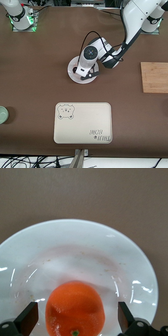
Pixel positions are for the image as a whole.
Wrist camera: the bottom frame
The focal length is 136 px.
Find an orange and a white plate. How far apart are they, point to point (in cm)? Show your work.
Orange: at (75, 307), depth ≈ 14.3 cm
White plate: at (68, 241), depth ≈ 16.4 cm
Offset across the image ≈ 7.3 cm
Depth offset = 16.4 − 14.3 = 2.1 cm
Straight-line distance = √(offset across the image² + depth offset²) = √(7.3² + 2.1²) = 7.6 cm
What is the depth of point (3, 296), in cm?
17.8
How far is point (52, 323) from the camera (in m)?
0.14
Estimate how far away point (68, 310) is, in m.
0.14
